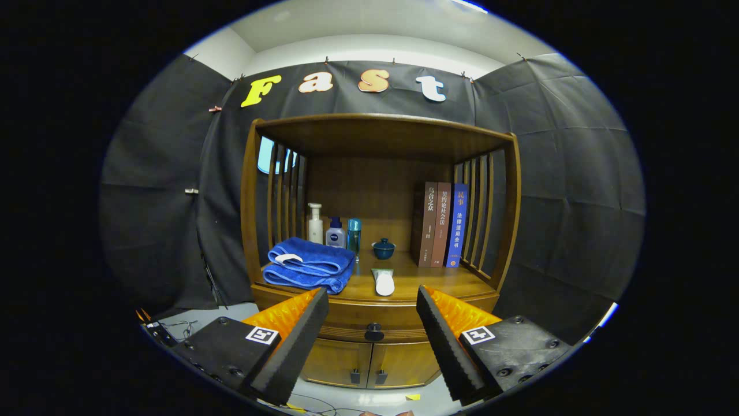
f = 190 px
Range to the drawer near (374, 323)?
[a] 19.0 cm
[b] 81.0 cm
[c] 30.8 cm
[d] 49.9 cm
c
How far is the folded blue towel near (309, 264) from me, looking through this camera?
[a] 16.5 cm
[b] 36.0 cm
b
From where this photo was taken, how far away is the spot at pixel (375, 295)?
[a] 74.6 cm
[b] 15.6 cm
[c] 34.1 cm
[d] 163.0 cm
c
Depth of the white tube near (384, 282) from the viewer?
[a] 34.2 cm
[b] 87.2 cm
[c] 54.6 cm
a
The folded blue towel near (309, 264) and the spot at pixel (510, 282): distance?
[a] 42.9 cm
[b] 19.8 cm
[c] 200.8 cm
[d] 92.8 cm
d
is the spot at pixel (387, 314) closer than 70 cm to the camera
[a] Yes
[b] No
a
